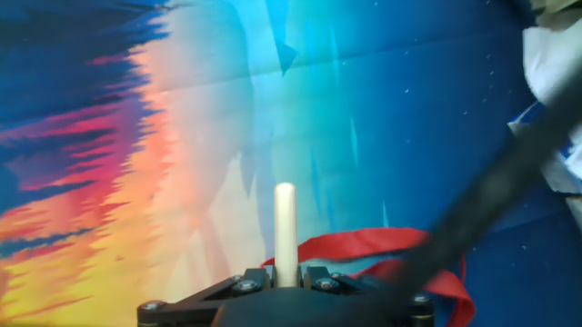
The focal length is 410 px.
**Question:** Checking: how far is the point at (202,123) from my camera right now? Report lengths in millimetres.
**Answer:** 396

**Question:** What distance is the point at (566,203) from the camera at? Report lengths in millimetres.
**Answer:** 451

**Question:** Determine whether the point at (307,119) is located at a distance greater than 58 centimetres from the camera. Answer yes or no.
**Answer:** No

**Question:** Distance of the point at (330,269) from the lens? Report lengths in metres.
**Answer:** 0.404

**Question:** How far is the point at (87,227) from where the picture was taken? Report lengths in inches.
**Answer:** 14.6

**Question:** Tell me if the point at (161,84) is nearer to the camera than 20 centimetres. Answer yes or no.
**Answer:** No

